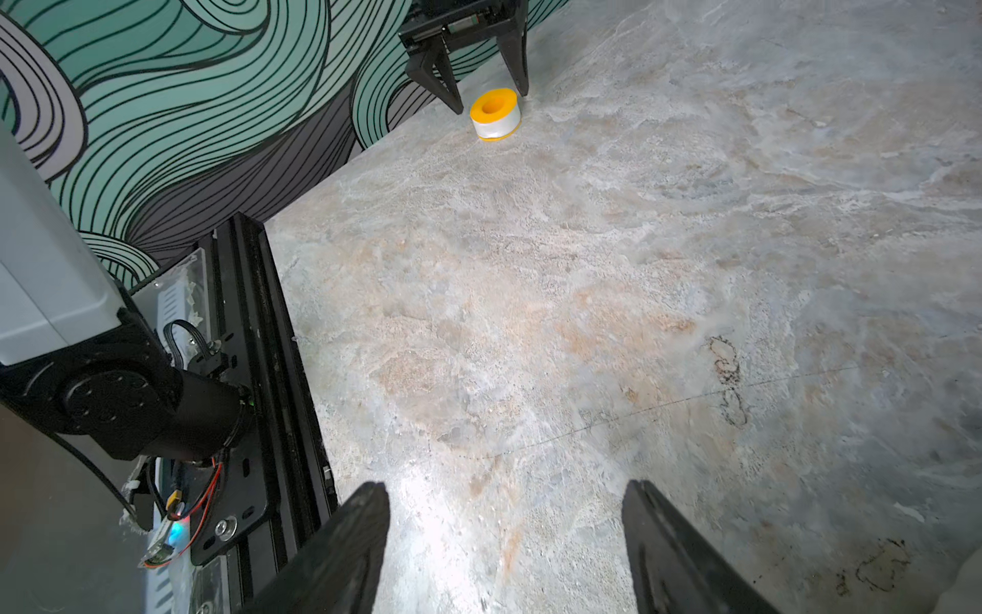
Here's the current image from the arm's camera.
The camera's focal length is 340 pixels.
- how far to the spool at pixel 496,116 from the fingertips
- The separation between the fingertips and the spool at pixel 496,116 measures 38.8cm.
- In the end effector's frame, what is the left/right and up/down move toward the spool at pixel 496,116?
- The in-plane displacement from the gripper axis to the spool at pixel 496,116 amounts to 0.7cm left and 9.0cm up.
